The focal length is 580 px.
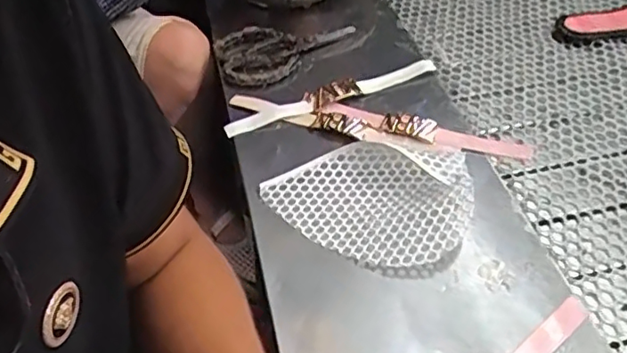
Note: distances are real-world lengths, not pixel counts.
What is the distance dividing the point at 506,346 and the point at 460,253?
9.0 centimetres

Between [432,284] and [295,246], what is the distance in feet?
0.414

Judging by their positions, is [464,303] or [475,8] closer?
[464,303]

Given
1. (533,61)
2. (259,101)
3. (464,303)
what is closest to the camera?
(464,303)

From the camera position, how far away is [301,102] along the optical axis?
2.173 feet

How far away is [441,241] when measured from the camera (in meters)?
0.509

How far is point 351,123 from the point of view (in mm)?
629

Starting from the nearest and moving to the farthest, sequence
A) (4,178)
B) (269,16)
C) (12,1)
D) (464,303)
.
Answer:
1. (4,178)
2. (12,1)
3. (464,303)
4. (269,16)

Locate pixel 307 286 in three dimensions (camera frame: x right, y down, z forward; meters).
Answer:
(-0.005, 0.095, 0.503)

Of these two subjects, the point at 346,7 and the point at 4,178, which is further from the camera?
the point at 346,7

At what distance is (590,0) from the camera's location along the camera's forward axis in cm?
83.5

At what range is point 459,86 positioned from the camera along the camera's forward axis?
703 millimetres

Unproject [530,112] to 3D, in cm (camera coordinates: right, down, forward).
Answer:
(24.7, -7.3, 66.3)

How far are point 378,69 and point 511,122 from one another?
6.53 inches

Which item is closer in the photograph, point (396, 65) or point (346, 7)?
point (396, 65)

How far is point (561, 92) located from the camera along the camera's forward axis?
0.691 m

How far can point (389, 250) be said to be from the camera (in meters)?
0.513

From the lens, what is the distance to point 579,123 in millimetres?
654

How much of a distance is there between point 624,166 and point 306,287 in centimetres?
36.0

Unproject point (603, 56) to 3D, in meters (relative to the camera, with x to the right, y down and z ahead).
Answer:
(0.360, -0.149, 0.723)

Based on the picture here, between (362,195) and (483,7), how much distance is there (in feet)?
1.308

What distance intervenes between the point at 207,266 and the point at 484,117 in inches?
16.42

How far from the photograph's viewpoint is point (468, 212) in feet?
1.705
